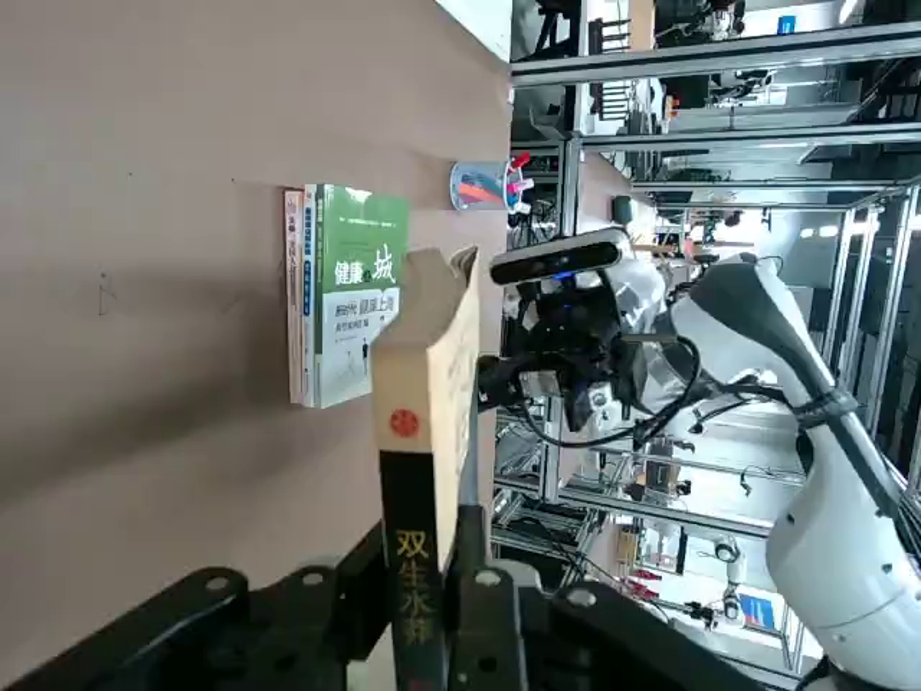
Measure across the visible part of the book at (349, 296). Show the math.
Real size ≈ 23.7 cm
Edges: (341, 402), (357, 191)
Apparent size = √((357 − 341)² + (402 − 191)²) = 212 px
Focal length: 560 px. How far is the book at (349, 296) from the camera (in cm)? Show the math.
Depth = focal length × real size ÷ apparent size = 560 × 23.7 ÷ 212 = 62.6 cm
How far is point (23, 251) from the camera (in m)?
0.361
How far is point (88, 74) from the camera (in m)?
0.387
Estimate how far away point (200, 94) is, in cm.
47.1
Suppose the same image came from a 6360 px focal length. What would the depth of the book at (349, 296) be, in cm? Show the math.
Depth = focal length × real size ÷ apparent size = 6360 × 23.7 ÷ 212 = 711.0 cm
